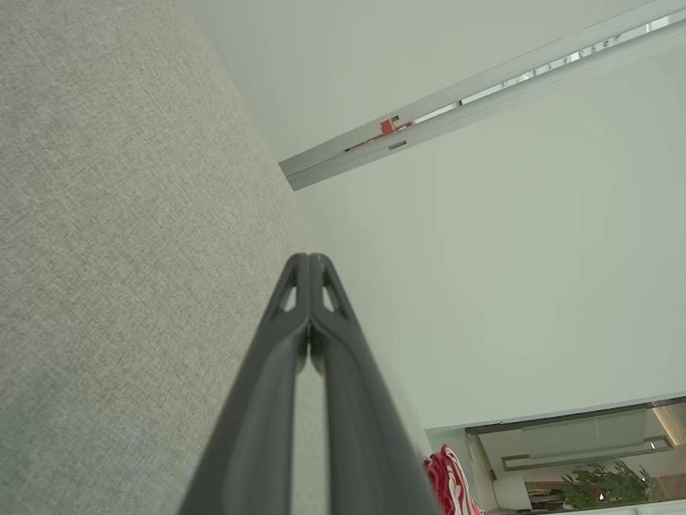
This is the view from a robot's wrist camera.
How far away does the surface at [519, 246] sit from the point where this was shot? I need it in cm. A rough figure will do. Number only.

83

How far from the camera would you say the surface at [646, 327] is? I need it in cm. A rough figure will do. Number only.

94

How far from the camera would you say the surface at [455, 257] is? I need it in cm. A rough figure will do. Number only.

85

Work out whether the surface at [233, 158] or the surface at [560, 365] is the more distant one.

surface at [560, 365]

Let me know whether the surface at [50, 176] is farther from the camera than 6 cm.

Yes.

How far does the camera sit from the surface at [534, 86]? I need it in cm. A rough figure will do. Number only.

63

